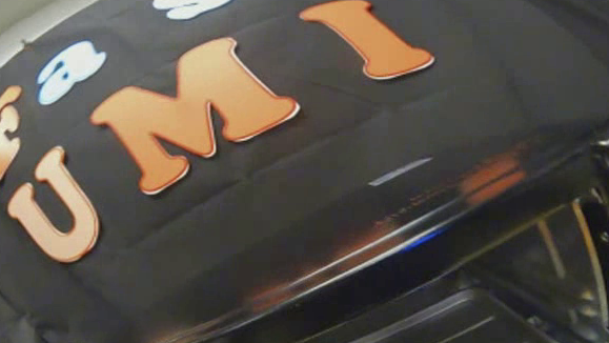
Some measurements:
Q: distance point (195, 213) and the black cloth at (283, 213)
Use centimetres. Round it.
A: about 18 cm
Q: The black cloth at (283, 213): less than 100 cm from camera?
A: yes
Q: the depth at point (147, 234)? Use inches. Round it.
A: about 27 in
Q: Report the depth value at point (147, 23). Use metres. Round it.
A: about 0.70 m
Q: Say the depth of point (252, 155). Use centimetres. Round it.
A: about 67 cm
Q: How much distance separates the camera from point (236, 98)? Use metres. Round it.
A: about 0.67 m
